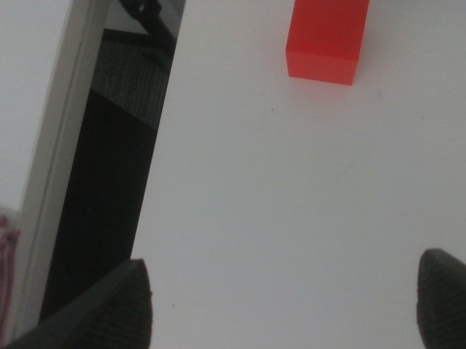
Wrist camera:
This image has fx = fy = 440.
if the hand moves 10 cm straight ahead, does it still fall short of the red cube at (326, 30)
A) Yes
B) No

A)

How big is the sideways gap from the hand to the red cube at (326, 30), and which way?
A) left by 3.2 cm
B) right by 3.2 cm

B)

